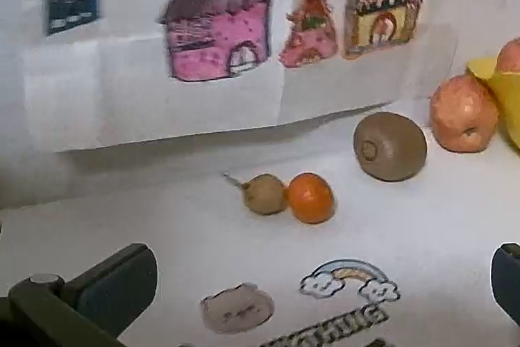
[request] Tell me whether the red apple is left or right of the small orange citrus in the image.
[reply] right
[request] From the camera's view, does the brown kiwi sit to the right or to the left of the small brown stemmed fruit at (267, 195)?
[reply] right
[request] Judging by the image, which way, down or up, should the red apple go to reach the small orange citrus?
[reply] down
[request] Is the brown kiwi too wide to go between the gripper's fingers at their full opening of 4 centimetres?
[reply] yes
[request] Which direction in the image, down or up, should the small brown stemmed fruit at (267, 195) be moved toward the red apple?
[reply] up
